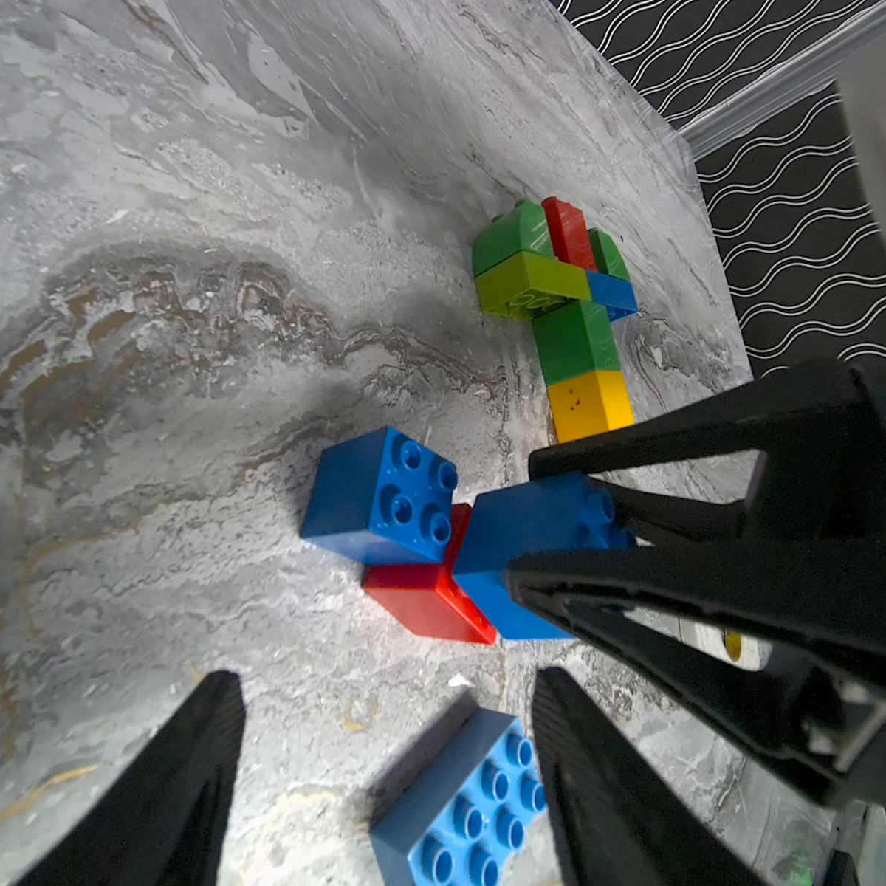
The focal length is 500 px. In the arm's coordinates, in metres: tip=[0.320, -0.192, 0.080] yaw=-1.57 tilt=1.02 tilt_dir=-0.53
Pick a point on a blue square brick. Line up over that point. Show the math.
Blue square brick: pixel (382, 496)
Spot straight below the gripper: (241, 672)
Gap right in the picture ≈ 0.022 m
Gap up in the picture ≈ 0.045 m
Picture right, in the arm's axes = (cos(yaw), sin(yaw)) = (cos(-1.57), sin(-1.57)) = (0.001, -1.000)
Picture up, in the arm's axes = (-sin(yaw), cos(yaw)) = (1.000, 0.001)
Move = gap right × picture right + gap up × picture up = 0.022 × (0.001, -1.000) + 0.045 × (1.000, 0.001) = (0.045, -0.022) m
Goal = tip + move = (0.320, -0.192) + (0.045, -0.022) = (0.365, -0.214) m
Length of the move = √(0.045² + (-0.022)²) = 0.050 m
Lined up already (within 0.02 m)? 0.050 ≥ 0.02, so no
